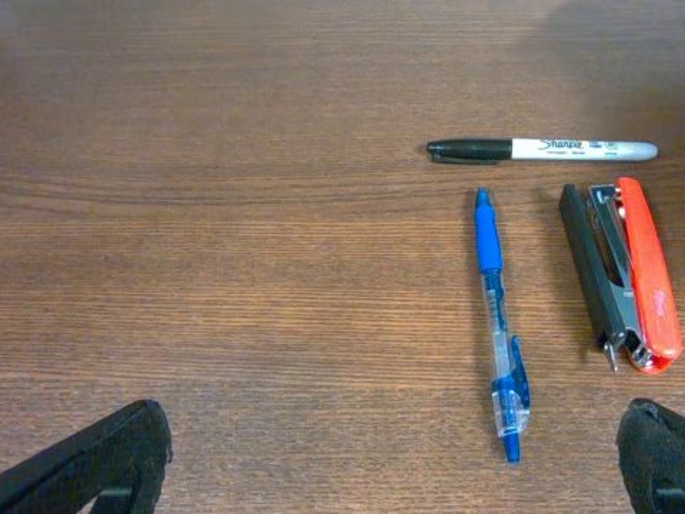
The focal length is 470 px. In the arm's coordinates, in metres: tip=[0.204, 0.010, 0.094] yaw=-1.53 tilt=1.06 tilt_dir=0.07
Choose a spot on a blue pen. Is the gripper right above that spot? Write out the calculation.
Blue pen: at (510, 380)
Where the gripper would land: (408, 496)
Gap right in the picture ≈ 0.045 m
Gap up in the picture ≈ 0.044 m
Picture right, in the arm's axes = (cos(yaw), sin(yaw)) = (cos(-1.53), sin(-1.53)) = (0.041, -0.999)
Picture up, in the arm's axes = (-sin(yaw), cos(yaw)) = (0.999, 0.041)
Move = gap right × picture right + gap up × picture up = 0.045 × (0.041, -0.999) + 0.044 × (0.999, 0.041) = (0.046, -0.043) m
Goal = tip + move = (0.204, 0.010) + (0.046, -0.043) = (0.250, -0.033) m
Distance to move = √(0.046² + (-0.043)²) = 0.063 m
Lined up (within 0.02 m)? 0.063 ≥ 0.02, so no
